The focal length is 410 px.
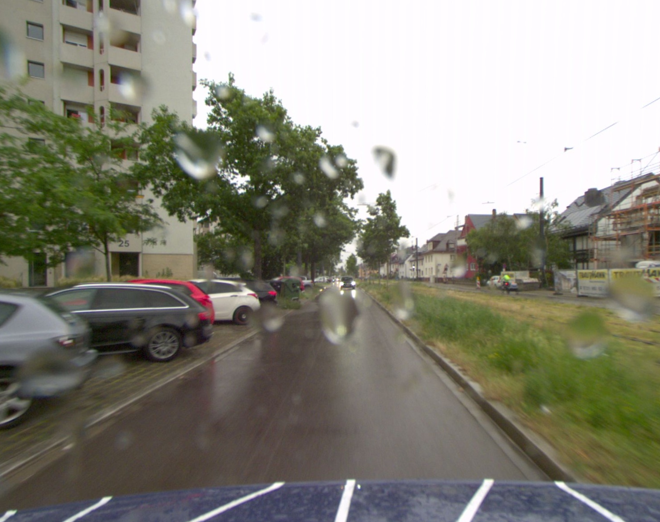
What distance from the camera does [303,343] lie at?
10356mm

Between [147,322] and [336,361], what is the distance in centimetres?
353

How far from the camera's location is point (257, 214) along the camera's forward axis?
18.2 metres

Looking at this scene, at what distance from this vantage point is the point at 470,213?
71838 millimetres

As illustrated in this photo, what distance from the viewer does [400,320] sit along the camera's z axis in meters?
13.0

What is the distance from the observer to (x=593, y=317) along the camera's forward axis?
14.9 m

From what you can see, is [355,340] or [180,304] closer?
[180,304]

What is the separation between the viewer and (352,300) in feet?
85.4

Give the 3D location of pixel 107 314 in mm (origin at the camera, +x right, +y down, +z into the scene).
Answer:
(-3778, 930, 7151)

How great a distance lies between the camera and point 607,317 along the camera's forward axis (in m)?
14.8

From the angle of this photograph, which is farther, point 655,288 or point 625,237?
point 625,237

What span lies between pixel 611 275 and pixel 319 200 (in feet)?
62.0

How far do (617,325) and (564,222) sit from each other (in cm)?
3172

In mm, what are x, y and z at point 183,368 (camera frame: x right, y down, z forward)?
(-2689, 2002, 7640)

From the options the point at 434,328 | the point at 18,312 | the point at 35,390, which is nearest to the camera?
the point at 35,390

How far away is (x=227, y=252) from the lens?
3942 cm

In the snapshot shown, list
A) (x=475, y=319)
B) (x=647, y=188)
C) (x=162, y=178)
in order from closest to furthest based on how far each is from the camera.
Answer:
1. (x=475, y=319)
2. (x=162, y=178)
3. (x=647, y=188)

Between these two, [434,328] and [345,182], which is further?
[345,182]

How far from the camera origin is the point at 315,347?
9.69m

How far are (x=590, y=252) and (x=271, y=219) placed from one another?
31242mm

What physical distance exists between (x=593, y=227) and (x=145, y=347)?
43446 millimetres

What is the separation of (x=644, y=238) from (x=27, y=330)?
4157cm

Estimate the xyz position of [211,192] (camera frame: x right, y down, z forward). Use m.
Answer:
(-4.62, -2.69, 16.55)
